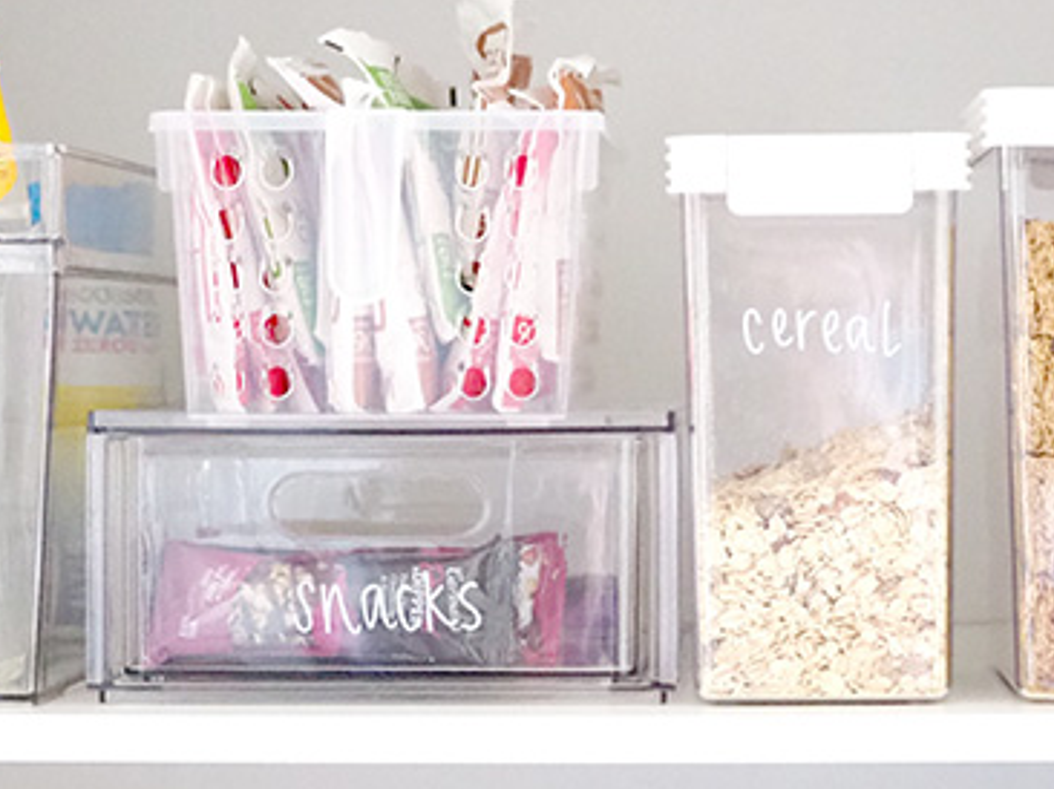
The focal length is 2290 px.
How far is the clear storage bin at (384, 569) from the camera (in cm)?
103.0
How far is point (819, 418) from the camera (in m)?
1.004
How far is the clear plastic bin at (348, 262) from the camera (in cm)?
103.1
